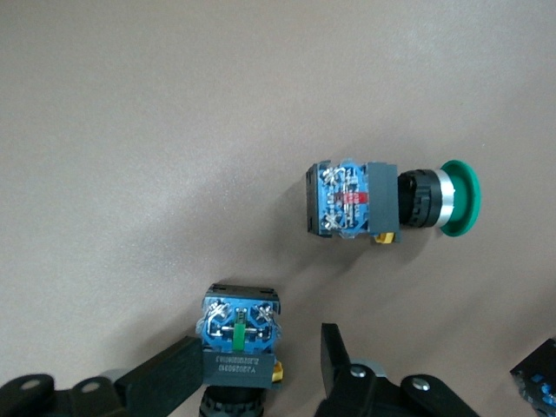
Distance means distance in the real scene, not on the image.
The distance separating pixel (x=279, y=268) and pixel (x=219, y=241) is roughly 0.034 m.
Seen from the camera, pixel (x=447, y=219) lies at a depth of 0.162 m.
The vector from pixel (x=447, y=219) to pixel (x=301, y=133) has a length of 0.085 m.
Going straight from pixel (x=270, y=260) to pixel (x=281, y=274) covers 0.010 m.
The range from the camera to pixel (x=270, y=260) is 0.174 m.
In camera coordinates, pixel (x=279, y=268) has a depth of 0.175 m.
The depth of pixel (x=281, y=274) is 0.175 m.
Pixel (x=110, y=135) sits 0.165 m from the camera.
